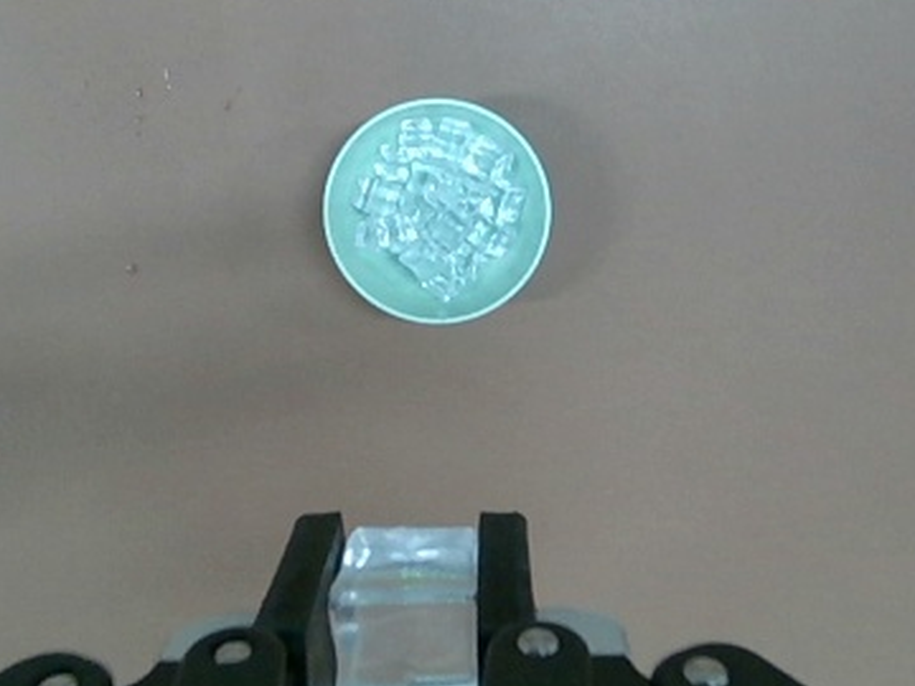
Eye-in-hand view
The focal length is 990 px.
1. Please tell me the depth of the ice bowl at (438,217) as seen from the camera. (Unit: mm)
approx. 601 mm
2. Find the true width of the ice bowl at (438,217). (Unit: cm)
approx. 13.5 cm
